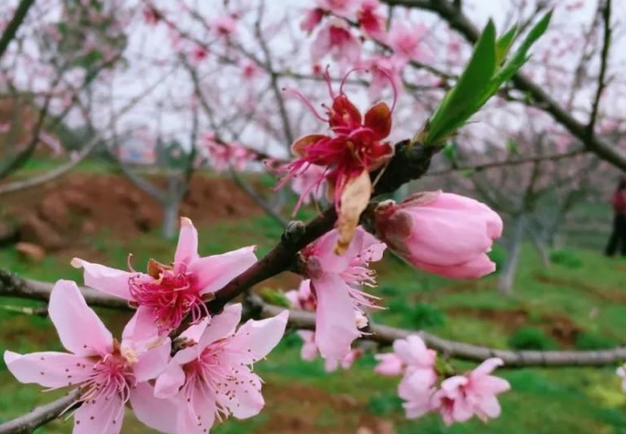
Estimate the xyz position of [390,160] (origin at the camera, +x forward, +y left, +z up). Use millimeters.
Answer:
(550, -68, 49)

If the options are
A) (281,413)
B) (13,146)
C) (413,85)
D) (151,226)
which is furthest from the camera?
(151,226)

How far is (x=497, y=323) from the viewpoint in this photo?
731 cm

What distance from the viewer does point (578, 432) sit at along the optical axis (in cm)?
431

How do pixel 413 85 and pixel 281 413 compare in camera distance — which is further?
pixel 281 413

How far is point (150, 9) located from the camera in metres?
3.32

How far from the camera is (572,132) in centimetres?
223

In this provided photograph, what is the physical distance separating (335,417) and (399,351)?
3.10m

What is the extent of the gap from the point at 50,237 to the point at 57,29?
4043mm

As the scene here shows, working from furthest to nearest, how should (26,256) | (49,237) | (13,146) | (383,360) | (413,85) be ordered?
(49,237) > (26,256) > (13,146) > (413,85) > (383,360)

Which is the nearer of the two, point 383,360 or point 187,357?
point 187,357

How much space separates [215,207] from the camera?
15056 millimetres

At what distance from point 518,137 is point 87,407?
870 centimetres

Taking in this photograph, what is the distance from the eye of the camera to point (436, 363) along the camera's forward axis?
156 cm

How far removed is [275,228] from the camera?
12333mm

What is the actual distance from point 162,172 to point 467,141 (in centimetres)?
1050

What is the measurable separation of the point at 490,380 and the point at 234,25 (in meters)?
3.09

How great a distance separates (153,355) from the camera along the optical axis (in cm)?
68

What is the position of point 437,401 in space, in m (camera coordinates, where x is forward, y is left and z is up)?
(1.60, -0.32, -0.47)

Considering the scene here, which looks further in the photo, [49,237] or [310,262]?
[49,237]

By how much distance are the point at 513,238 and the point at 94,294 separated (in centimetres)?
862

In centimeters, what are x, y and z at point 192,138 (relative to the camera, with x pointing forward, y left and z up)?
(962, 179, 117)

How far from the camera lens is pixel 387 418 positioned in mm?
4446
